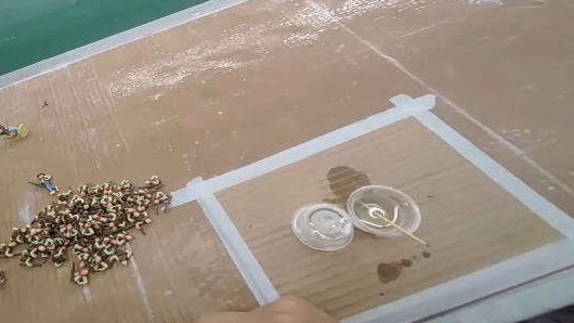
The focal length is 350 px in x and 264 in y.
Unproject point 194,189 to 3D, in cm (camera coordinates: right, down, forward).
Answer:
(-7.3, 3.2, 28.7)

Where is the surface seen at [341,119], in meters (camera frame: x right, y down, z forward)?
(0.044, -0.048, 0.324)

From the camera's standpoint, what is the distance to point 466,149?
31.5cm

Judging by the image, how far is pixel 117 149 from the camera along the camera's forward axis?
29.8cm

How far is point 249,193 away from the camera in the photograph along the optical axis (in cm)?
28.7

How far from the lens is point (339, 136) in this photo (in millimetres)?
315

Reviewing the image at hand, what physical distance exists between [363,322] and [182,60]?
12.09 inches

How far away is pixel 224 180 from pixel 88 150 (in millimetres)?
136

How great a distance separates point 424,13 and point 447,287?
0.309 m

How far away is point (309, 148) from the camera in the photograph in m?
0.308

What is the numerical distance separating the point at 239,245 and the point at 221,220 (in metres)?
0.025

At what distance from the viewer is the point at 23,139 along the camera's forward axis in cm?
30.0

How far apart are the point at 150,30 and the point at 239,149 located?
22.8cm

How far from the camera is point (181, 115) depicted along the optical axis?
31.5 cm

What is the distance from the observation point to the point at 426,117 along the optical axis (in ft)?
1.063

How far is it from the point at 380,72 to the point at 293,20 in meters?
0.119

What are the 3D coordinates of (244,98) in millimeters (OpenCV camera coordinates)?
(-37, -76, 326)

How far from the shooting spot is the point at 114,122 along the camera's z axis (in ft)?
1.017
